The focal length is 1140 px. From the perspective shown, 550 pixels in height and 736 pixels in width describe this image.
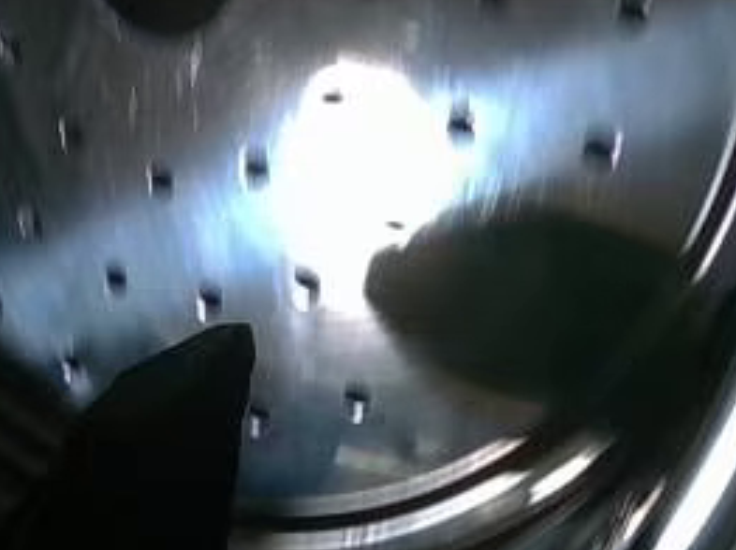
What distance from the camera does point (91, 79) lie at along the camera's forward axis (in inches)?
10.06

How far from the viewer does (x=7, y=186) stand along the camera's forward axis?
255mm

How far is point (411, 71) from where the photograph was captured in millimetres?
218

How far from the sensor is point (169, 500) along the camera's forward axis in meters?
0.09

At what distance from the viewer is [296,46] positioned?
23.2cm

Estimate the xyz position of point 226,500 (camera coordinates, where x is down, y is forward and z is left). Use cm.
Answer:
(1.9, 9.7, 1.2)

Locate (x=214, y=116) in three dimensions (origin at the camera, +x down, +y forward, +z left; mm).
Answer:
(-34, 243, 32)

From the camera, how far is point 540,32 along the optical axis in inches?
8.11

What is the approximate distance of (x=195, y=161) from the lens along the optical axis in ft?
0.80

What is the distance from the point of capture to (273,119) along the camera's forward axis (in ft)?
0.77

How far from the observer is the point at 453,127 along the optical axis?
0.656 ft
